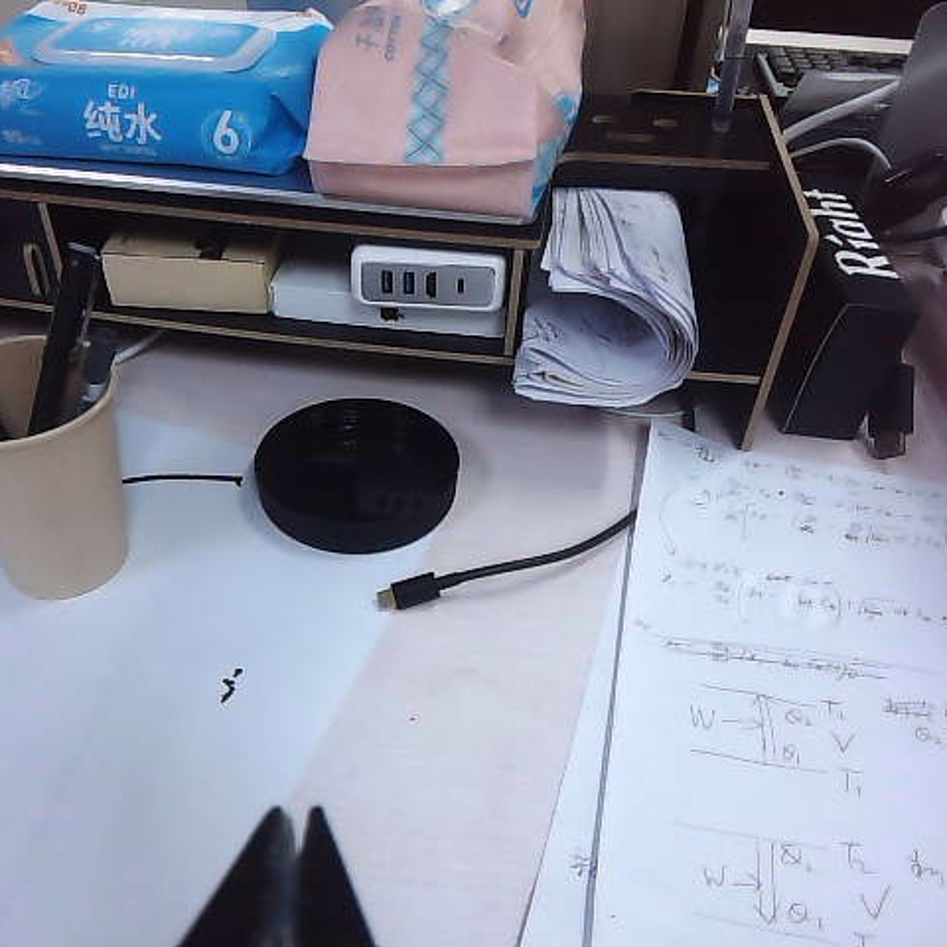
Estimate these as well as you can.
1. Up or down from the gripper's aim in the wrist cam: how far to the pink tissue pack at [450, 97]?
14 millimeters up.
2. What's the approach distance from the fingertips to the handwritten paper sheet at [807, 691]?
197 millimeters.
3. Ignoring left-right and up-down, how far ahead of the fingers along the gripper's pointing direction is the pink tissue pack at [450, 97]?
367 millimeters.
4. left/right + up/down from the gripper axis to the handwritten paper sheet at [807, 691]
170 millimeters right, 176 millimeters down.
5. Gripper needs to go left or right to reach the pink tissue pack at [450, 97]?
Right.
